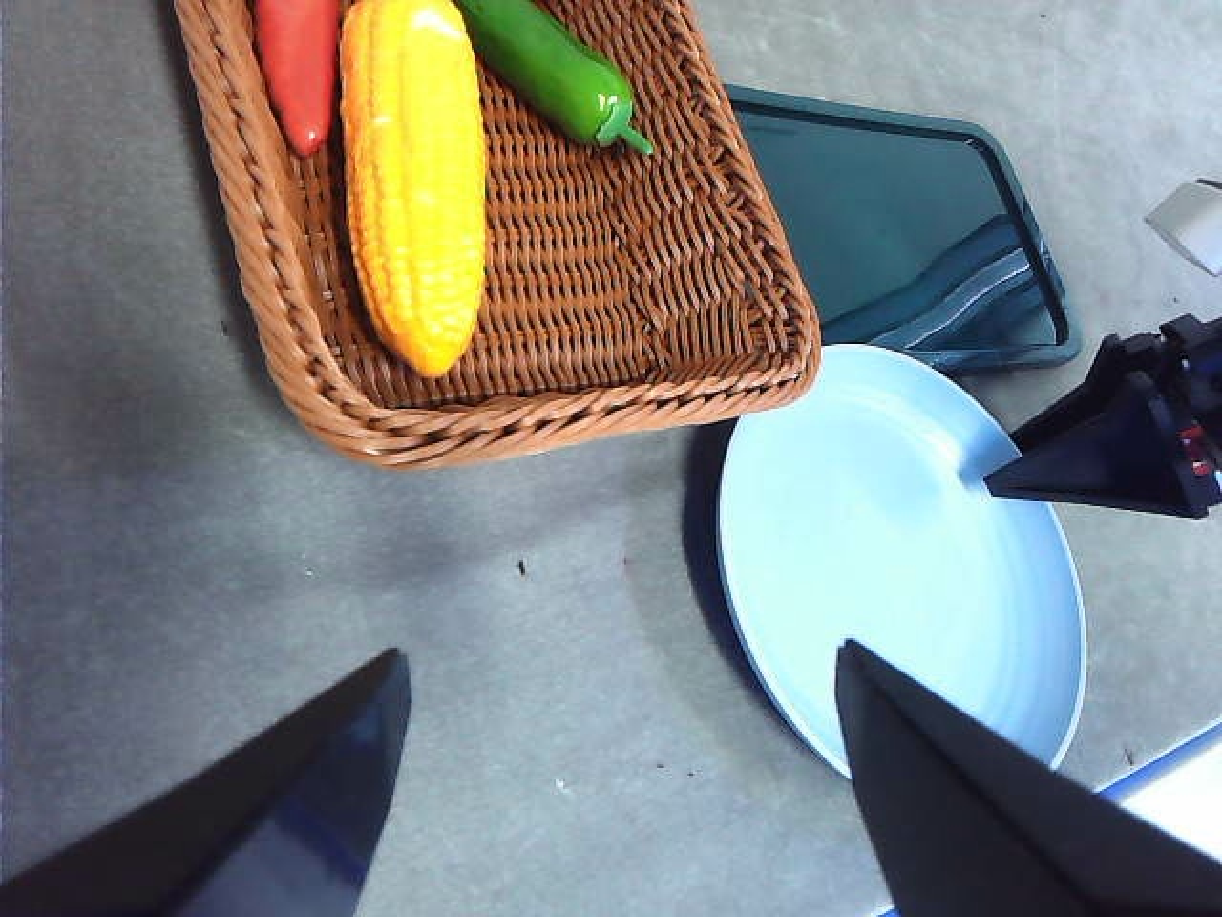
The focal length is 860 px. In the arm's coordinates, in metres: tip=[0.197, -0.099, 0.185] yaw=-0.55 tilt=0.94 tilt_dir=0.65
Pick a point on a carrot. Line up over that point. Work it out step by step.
Carrot: pixel (298, 65)
Going straight down, the gripper lands at: (378, 805)
Gap right in the picture ≈ -0.067 m
Gap up in the picture ≈ 0.220 m
Picture right, in the arm's axes = (cos(yaw), sin(yaw)) = (cos(-0.55), sin(-0.55)) = (0.853, -0.523)
Picture up, in the arm's axes = (-sin(yaw), cos(yaw)) = (0.523, 0.853)
Move = gap right × picture right + gap up × picture up = -0.067 × (0.853, -0.523) + 0.220 × (0.523, 0.853) = (0.058, 0.223) m
Target = tip + move = (0.197, -0.099) + (0.058, 0.223) = (0.255, 0.124) m
Length of the move = √(0.058² + 0.223²) = 0.230 m
Lined up before moving (within 0.02 m)? 0.230 ≥ 0.02, so no
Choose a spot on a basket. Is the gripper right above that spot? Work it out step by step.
Basket: pixel (631, 325)
Going straight down, the gripper lands at: (378, 805)
Gap right in the picture ≈ 0.072 m
Gap up in the picture ≈ 0.183 m
Picture right, in the arm's axes = (cos(yaw), sin(yaw)) = (cos(-0.55), sin(-0.55)) = (0.853, -0.523)
Picture up, in the arm's axes = (-sin(yaw), cos(yaw)) = (0.523, 0.853)
Move = gap right × picture right + gap up × picture up = 0.072 × (0.853, -0.523) + 0.183 × (0.523, 0.853) = (0.157, 0.118) m
Target = tip + move = (0.197, -0.099) + (0.157, 0.118) = (0.354, 0.019) m
Length of the move = √(0.157² + 0.118²) = 0.196 m
Lined up (within 0.02 m)? 0.196 ≥ 0.02, so no
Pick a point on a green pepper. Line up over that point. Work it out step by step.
Green pepper: pixel (548, 65)
Going straight down, the gripper lands at: (378, 805)
Gap right in the picture ≈ 0.018 m
Gap up in the picture ≈ 0.265 m
Picture right, in the arm's axes = (cos(yaw), sin(yaw)) = (cos(-0.55), sin(-0.55)) = (0.853, -0.523)
Picture up, in the arm's axes = (-sin(yaw), cos(yaw)) = (0.523, 0.853)
Move = gap right × picture right + gap up × picture up = 0.018 × (0.853, -0.523) + 0.265 × (0.523, 0.853) = (0.154, 0.217) m
Target = tip + move = (0.197, -0.099) + (0.154, 0.217) = (0.351, 0.118) m
Length of the move = √(0.154² + 0.217²) = 0.266 m
Lined up before moving (within 0.02 m)? 0.266 ≥ 0.02, so no
